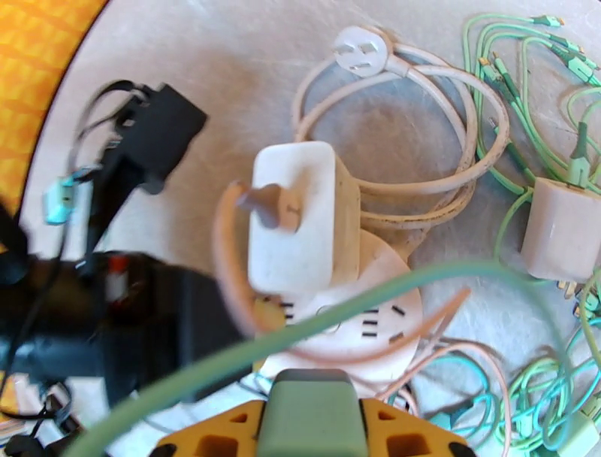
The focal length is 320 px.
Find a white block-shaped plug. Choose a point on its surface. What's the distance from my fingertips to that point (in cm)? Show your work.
Where the fingertips would meet: at (318, 403), depth ≈ 9.0 cm
White block-shaped plug: at (303, 249), depth ≈ 11.3 cm
Ahead = object depth - fingertip depth = 11.3 - 9.0 = 2.3 cm
Right of the fingertips ≈ -0.5 cm
Down from the fingertips ≈ -4.7 cm
Straight-line distance = √(ahead² + right² + down²) = √(2.3² + (-0.5)² + (-4.7)²) = 5.3 cm
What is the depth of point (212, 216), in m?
0.22
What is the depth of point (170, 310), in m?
0.12
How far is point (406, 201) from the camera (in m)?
0.18
